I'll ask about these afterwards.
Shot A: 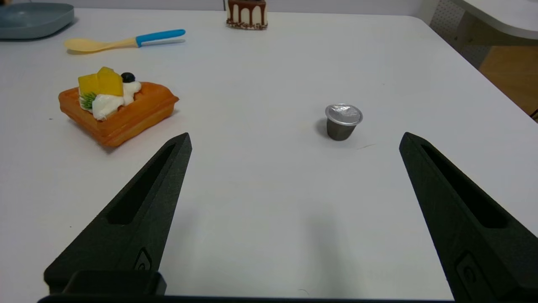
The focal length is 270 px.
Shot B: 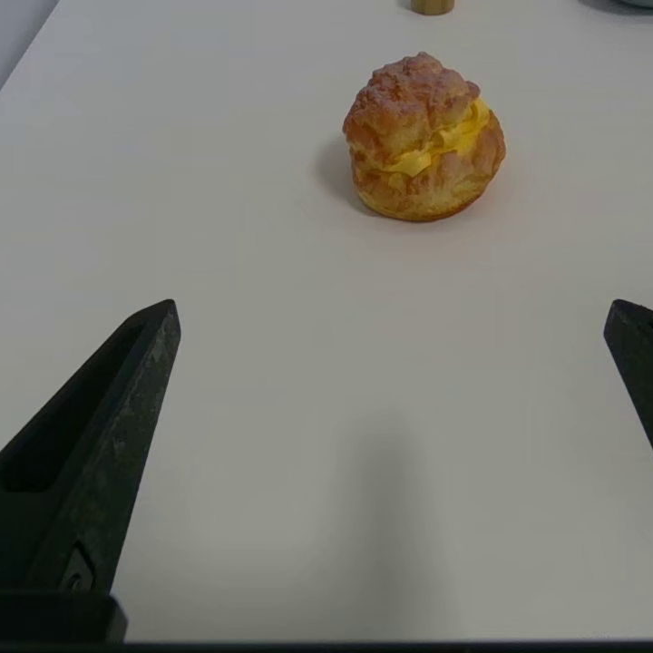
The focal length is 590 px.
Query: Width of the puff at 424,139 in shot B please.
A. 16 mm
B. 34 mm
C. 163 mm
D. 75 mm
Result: D
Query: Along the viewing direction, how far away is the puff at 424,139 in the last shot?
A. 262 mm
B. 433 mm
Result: A
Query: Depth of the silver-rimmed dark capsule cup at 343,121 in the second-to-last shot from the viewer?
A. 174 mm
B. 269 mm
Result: B
